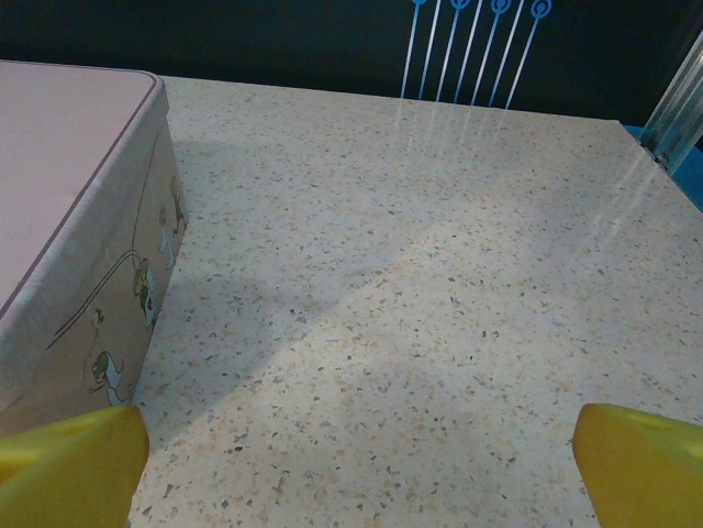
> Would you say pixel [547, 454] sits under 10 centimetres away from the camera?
No.
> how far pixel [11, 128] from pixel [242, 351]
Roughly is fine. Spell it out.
Thirteen centimetres.
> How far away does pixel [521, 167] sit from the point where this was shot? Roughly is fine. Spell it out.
Thirty-five centimetres.
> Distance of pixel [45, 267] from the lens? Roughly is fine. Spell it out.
Twelve centimetres.
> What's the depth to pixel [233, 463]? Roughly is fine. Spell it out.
Seventeen centimetres.
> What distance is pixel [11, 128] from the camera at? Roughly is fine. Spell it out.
Sixteen centimetres.
